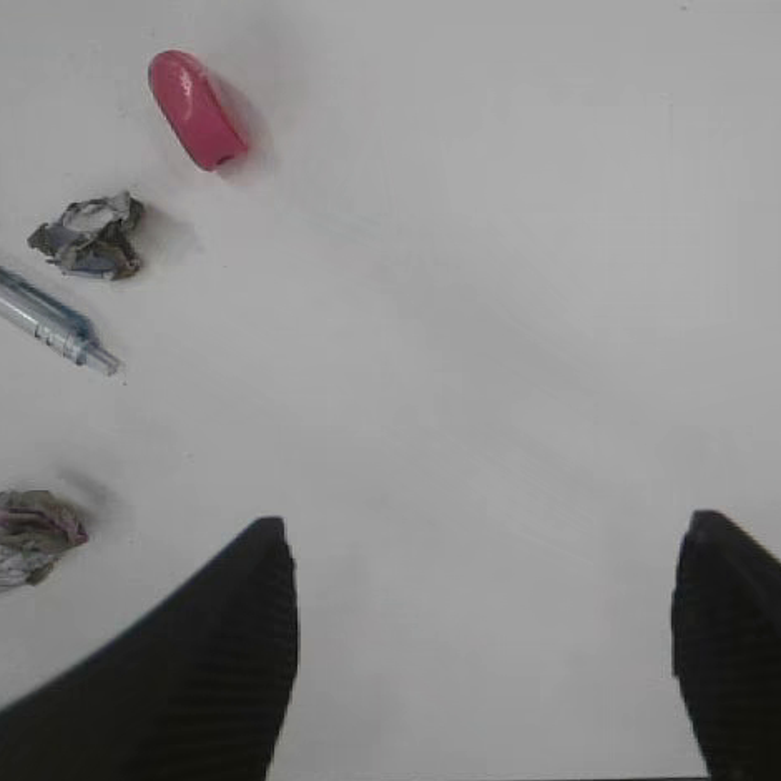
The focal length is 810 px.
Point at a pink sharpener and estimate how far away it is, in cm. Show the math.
Position in the image: (198, 108)
Opposite edges: (167, 124), (218, 94)
Apparent size = √((218 - 167)² + (124 - 94)²) = 59 px
Actual size ≈ 2.0 cm
Distance from the camera = focal length × actual size / apparent size = 810 × 2.0 / 59 = 27.5 cm
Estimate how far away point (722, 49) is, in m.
0.325
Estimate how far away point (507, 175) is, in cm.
32.2
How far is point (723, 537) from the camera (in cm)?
10.5
